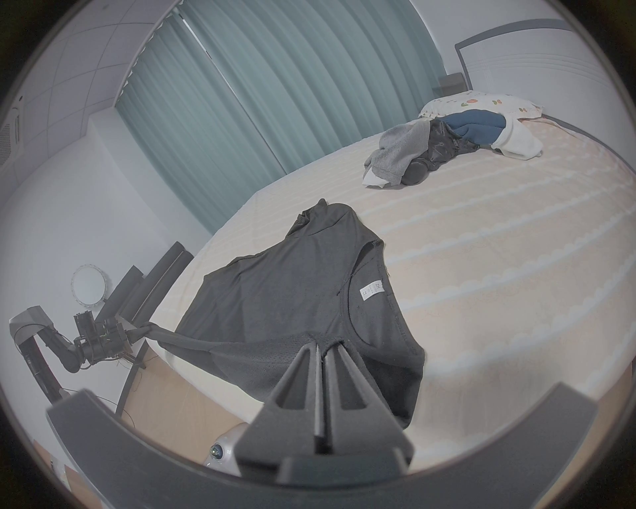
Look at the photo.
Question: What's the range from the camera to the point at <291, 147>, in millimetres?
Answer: around 1424mm

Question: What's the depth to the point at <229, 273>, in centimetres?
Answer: around 46.5cm

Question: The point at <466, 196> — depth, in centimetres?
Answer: around 24.0cm

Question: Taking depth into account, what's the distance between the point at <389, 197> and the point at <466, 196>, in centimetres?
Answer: around 16.3cm

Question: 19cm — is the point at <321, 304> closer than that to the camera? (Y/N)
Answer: N

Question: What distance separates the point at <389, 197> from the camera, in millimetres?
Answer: around 359mm

